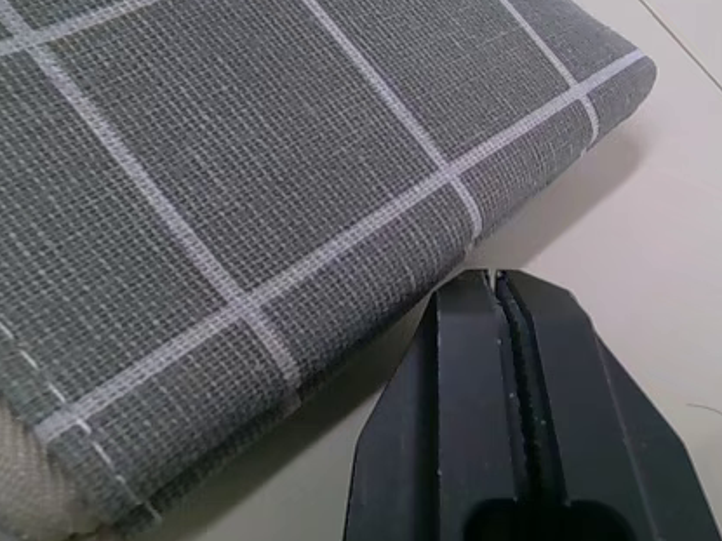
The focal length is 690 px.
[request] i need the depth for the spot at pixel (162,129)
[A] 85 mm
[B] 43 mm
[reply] A
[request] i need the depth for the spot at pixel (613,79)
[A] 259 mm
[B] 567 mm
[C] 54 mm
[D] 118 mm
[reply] D
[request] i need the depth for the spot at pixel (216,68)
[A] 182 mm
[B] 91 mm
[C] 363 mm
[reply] B
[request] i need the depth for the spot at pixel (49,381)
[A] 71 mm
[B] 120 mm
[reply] A
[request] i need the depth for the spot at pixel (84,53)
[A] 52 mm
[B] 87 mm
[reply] B
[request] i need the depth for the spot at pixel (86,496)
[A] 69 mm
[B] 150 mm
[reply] A
